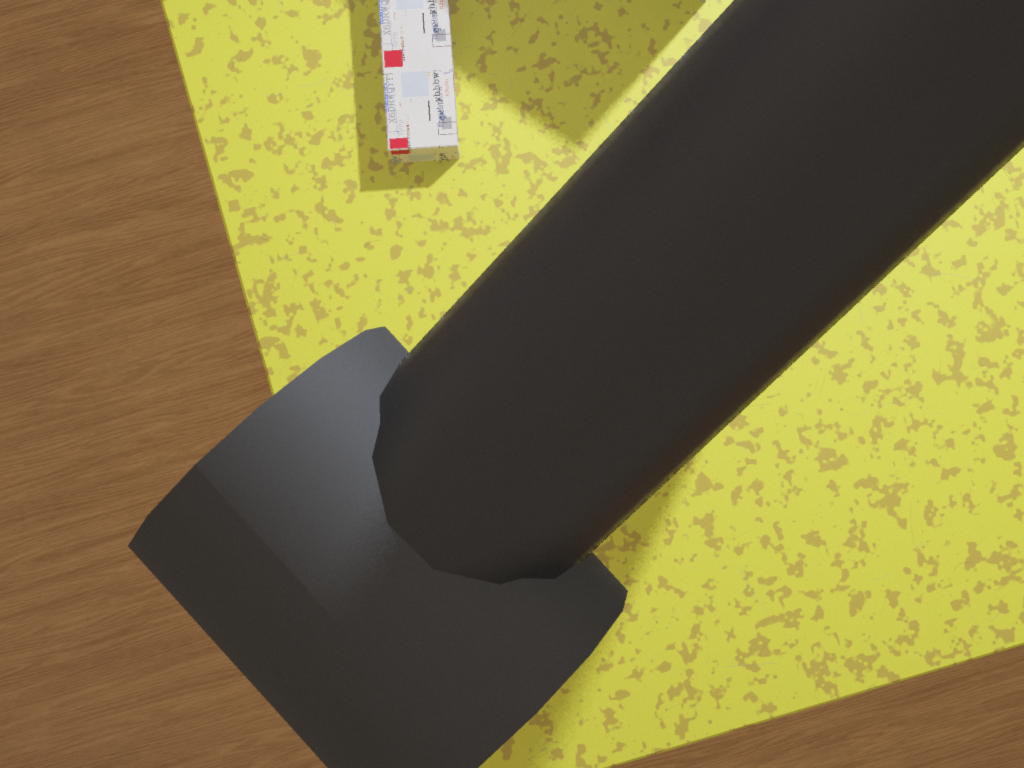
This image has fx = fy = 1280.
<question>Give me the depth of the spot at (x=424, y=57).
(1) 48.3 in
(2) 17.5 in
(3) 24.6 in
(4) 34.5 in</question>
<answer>4</answer>
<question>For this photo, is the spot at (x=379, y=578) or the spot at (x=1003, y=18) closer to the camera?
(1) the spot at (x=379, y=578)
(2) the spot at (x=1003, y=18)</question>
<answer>2</answer>
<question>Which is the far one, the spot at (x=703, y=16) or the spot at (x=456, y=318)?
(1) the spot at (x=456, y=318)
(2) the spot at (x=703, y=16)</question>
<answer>2</answer>
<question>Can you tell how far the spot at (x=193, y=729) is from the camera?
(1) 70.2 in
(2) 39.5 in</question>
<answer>1</answer>
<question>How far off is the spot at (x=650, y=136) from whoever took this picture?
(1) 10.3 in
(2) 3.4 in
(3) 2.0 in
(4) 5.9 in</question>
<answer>1</answer>
